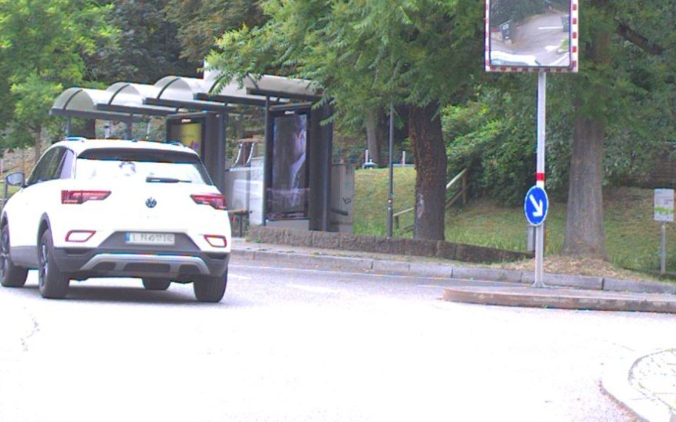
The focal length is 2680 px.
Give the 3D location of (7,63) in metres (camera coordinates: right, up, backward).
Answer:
(-6.80, 3.03, -55.27)

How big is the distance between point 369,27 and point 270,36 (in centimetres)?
327

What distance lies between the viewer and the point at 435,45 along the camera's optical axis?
36904 mm

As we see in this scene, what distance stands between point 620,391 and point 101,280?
33.3 ft

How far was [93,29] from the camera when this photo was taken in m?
55.9

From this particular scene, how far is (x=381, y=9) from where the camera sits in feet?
111

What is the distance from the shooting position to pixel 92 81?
190ft

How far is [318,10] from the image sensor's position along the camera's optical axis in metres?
39.4

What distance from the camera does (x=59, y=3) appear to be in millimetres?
55714

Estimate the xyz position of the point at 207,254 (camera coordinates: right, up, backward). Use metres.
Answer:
(-1.21, -0.40, -24.92)

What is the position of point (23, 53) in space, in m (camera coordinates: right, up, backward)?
(-6.48, 3.22, -55.36)

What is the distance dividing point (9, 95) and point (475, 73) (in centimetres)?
2206

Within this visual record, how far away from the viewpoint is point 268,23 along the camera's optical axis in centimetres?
4243

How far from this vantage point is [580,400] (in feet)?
49.5

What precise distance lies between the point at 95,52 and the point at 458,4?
2090cm

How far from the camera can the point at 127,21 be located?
56.6 meters
